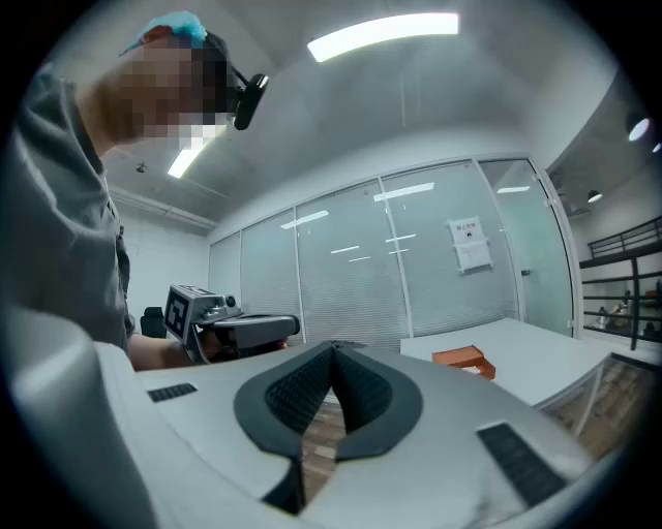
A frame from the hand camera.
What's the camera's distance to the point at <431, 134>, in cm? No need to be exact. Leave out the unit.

139

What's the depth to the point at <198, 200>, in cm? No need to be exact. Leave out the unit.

272

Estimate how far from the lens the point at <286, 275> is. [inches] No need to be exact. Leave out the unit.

73

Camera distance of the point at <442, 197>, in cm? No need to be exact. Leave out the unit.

131

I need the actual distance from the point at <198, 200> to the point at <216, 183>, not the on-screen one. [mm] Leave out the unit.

717

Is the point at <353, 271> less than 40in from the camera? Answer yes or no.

no

